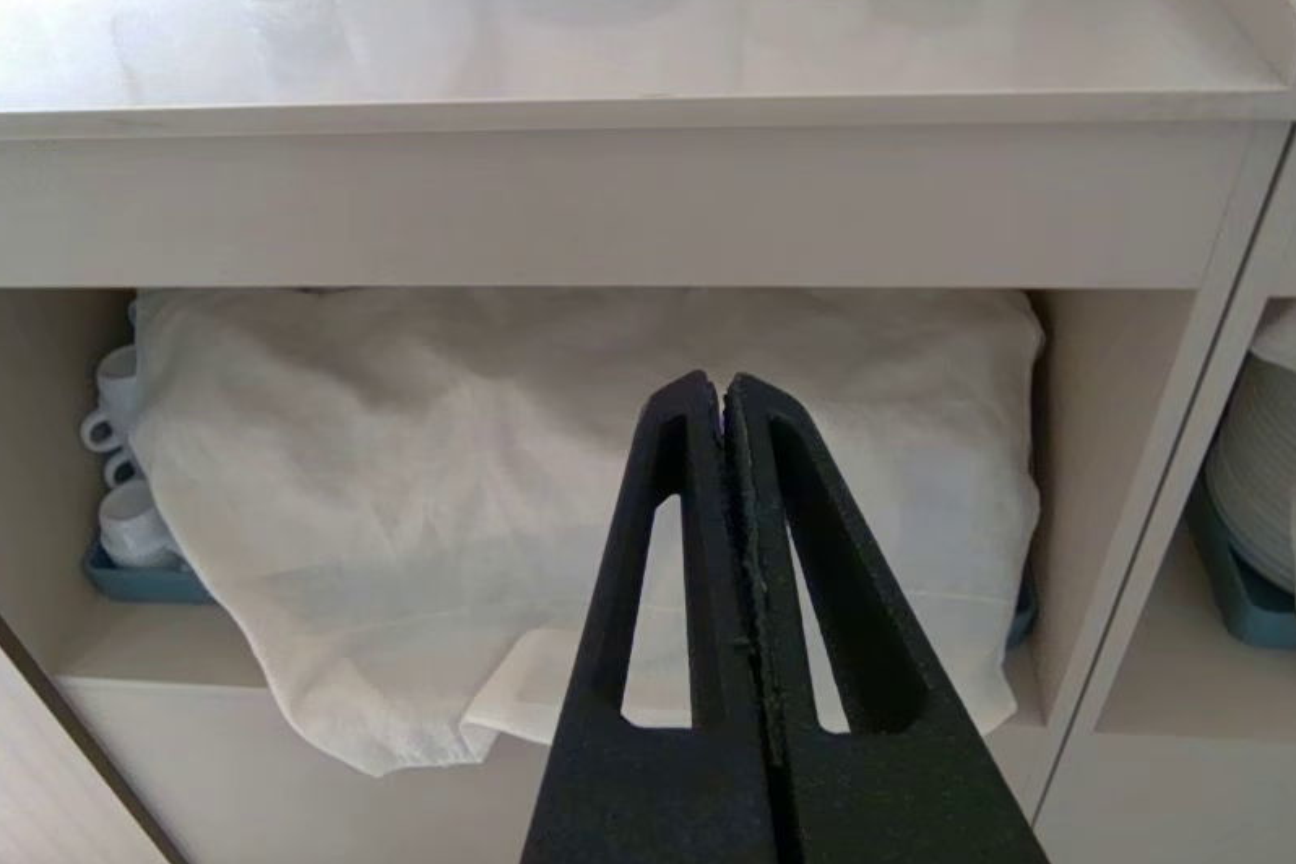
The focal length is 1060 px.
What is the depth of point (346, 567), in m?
0.845
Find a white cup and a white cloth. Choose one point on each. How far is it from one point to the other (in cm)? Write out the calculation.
White cup: pixel (135, 533), depth ~ 89.8 cm
White cloth: pixel (380, 440), depth ~ 81.5 cm
Offset in the image plane ~ 24.2 cm
Depth offset = 89.8 - 81.5 = 8.3 cm
Distance = sqrt(offset in the image plane**2 + depth offset**2) = sqrt(24.2**2 + 8.3**2) = 25.6 cm
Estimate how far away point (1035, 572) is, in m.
0.807
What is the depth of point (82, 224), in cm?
55.6
